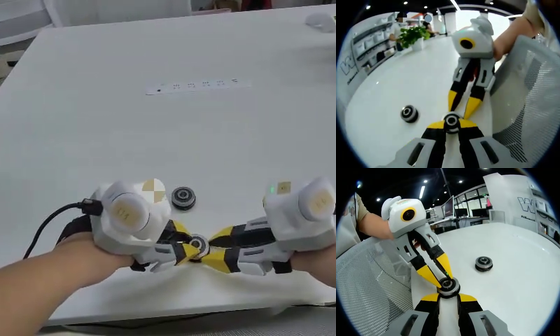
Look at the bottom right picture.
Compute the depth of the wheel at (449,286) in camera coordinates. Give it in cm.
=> 12.0 centimetres
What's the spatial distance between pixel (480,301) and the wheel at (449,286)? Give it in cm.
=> 6.2 centimetres
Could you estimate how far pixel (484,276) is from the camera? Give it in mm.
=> 143 millimetres
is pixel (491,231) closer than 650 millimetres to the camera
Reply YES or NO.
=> YES
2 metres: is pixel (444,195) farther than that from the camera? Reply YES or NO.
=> YES
